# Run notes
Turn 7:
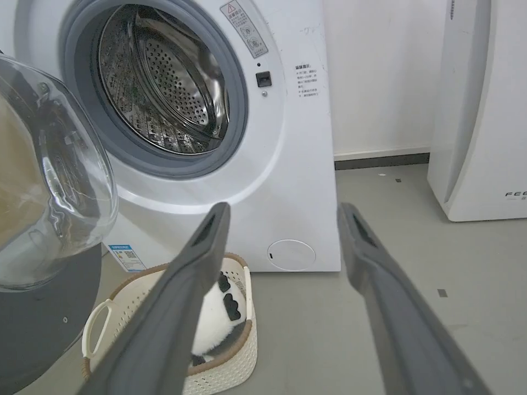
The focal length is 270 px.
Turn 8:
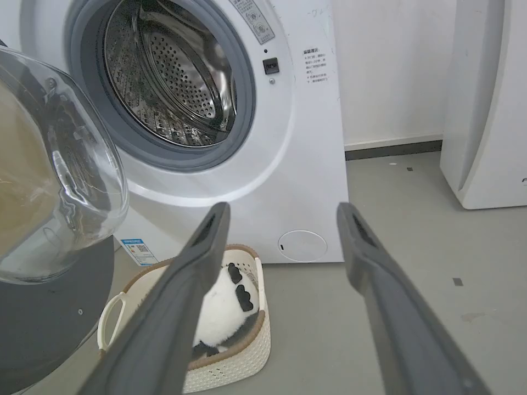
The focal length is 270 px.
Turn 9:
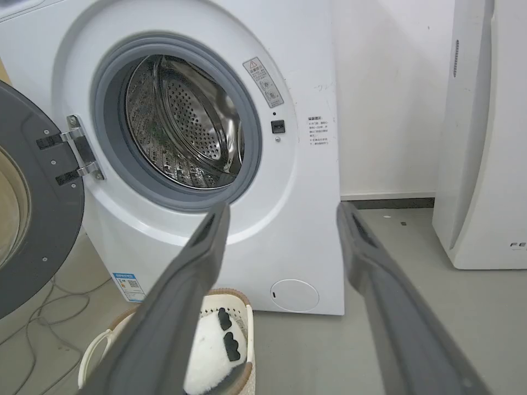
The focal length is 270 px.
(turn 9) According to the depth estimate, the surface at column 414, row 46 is 29.7 in from the camera.
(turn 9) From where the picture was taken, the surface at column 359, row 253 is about 3.4 in away.
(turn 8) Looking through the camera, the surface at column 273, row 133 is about 19.0 in away.
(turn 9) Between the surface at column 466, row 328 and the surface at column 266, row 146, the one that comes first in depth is the surface at column 266, row 146.
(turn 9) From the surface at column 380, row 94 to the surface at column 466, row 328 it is 27.0 in.
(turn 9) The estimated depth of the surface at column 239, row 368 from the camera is 20.6 in.
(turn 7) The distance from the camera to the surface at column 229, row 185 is 22.1 in.
